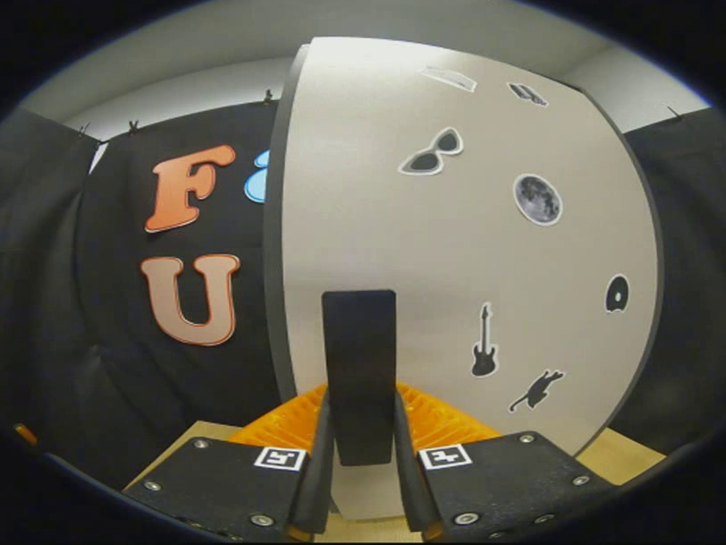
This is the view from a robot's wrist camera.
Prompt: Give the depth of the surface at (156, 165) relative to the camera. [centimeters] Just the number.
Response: 82.8

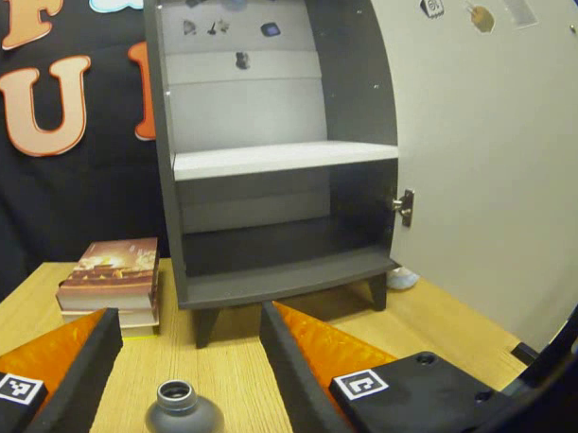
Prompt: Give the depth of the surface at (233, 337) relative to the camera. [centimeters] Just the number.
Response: 49.7

